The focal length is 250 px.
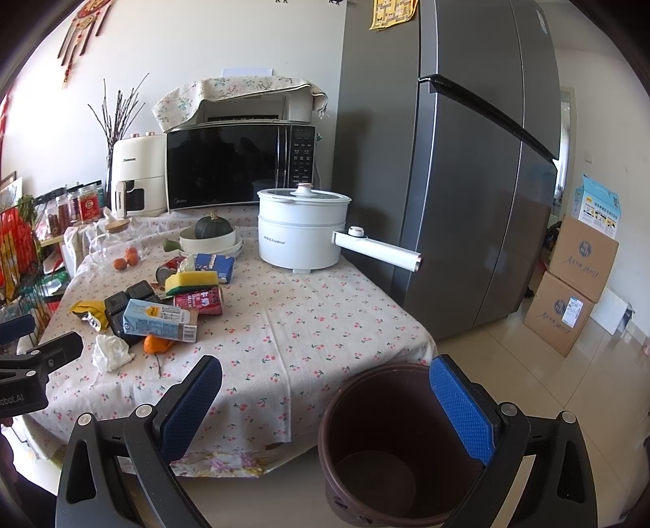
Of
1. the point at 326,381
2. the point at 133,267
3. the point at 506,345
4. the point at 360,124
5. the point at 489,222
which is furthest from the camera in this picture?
the point at 506,345

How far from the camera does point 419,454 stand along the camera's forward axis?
0.410 metres

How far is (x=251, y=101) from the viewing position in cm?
58.4

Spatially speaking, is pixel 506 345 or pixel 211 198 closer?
pixel 211 198

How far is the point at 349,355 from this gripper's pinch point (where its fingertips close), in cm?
23.1

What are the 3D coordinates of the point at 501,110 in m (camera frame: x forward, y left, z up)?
(0.443, -0.493, 0.496)

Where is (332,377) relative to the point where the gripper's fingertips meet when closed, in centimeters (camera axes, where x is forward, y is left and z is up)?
(19.2, -0.7, -8.7)

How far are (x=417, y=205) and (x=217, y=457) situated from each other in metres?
0.654

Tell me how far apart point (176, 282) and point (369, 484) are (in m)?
0.542

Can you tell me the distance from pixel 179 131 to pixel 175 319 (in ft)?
1.810

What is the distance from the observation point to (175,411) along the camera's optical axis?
6.6 cm

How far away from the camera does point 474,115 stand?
43.8 cm

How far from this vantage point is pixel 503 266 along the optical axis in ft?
2.508

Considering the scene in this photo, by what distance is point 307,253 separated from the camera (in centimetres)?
56.8

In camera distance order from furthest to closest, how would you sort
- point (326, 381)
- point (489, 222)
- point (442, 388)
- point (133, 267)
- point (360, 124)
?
point (360, 124)
point (489, 222)
point (133, 267)
point (326, 381)
point (442, 388)

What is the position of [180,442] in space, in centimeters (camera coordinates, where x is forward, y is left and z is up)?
(6.3, 5.1, -5.4)

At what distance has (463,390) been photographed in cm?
7.7

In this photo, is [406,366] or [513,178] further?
[513,178]

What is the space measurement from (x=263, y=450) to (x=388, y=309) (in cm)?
34.0

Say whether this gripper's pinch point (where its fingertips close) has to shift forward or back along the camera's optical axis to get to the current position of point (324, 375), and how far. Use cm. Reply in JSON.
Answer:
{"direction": "forward", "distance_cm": 18.6}

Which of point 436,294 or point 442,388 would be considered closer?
point 442,388

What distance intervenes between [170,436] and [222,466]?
1.217 ft

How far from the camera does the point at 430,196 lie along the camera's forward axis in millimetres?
514

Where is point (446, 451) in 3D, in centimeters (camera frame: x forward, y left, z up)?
(33.9, -21.5, -29.7)

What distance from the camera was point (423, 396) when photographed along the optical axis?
38.0 cm

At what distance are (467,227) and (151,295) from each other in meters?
0.763

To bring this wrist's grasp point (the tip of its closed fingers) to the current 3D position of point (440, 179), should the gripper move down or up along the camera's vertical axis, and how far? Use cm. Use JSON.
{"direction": "up", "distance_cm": 28.3}
